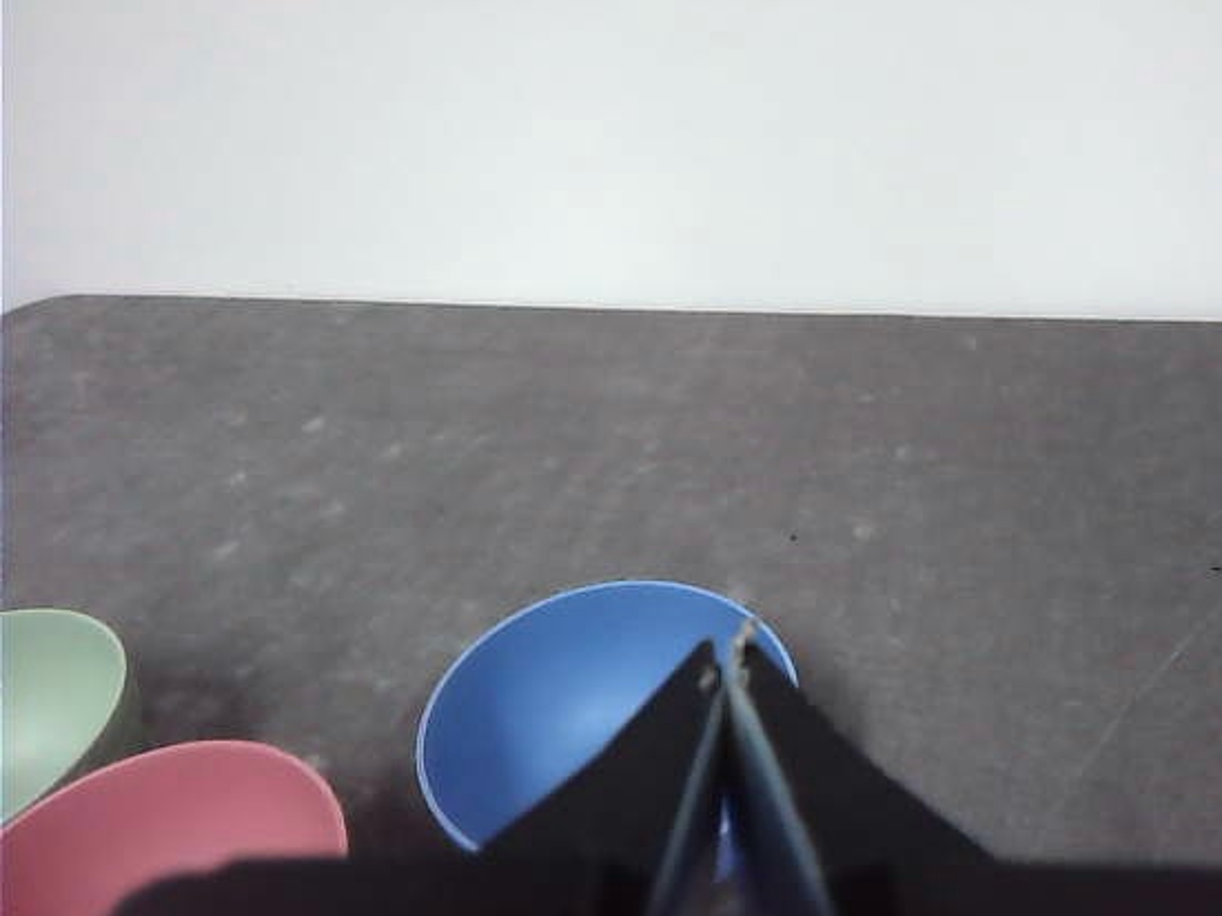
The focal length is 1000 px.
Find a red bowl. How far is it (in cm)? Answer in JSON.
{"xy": [180, 808], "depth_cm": 39.2}
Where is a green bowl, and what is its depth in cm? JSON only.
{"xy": [67, 679], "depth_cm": 46.3}
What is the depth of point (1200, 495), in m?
0.582
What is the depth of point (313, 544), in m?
0.603
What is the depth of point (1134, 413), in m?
0.658
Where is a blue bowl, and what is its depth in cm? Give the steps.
Position in the image: (559, 675)
Edge pixels: (422, 787), (682, 586)
Span in the image = √((682 − 422)² + (787 − 586)²) = 329 px
True span ≈ 13.3 cm
Distance = focal length × true span / span in the image = 1000 × 13.3 / 329 = 40.4 cm
